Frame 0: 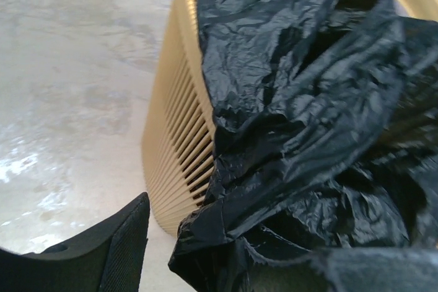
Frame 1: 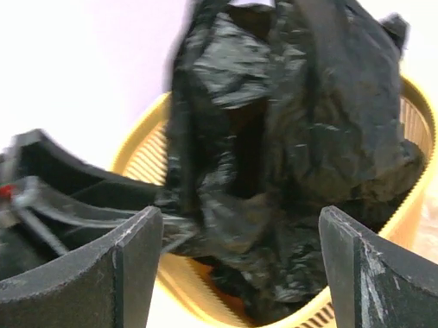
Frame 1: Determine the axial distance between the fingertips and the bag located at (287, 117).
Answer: 98 millimetres.
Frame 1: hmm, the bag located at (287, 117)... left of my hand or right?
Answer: Right, I think.
